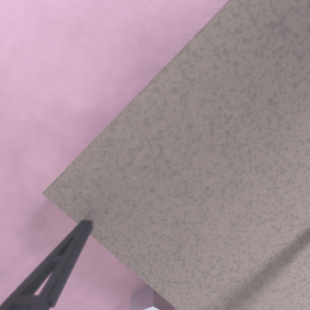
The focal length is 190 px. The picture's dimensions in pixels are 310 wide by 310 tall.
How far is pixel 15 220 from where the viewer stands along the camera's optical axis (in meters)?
0.14

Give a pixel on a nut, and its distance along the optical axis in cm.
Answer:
[150, 306], 13.2 cm

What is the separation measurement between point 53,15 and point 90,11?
0.02m

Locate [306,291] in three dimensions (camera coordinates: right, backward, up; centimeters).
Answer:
(8.3, -10.7, -7.5)

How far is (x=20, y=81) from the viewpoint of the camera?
114 millimetres

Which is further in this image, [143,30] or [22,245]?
[22,245]

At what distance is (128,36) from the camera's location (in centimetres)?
10.9

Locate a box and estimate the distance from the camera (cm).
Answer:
(216,169), 9.1 cm

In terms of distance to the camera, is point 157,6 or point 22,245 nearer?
point 157,6

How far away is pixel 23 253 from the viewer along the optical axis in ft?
0.46

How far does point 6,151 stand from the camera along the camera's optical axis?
12.4 cm

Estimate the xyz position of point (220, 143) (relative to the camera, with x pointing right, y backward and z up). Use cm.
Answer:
(3.0, -8.9, 0.5)

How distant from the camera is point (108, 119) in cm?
11.9

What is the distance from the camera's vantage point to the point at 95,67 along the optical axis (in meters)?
0.11

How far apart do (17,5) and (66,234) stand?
14.3cm

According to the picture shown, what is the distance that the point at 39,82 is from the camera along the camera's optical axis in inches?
4.50

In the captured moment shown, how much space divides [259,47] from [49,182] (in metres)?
0.14
